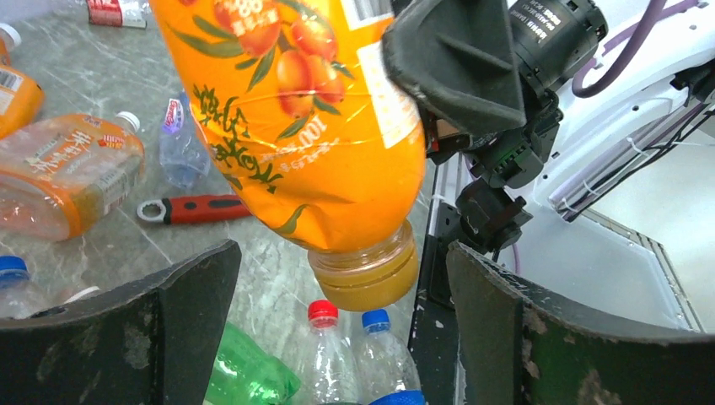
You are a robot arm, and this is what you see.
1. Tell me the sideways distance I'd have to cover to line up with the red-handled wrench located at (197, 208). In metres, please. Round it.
left 0.19 m
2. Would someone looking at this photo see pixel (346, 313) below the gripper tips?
yes
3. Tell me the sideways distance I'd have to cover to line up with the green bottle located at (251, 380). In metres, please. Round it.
left 0.08 m
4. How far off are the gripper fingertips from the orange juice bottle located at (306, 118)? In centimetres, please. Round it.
~7 cm
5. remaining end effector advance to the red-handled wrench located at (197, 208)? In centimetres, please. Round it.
~19 cm
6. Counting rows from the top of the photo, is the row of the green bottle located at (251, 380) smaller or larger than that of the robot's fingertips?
larger
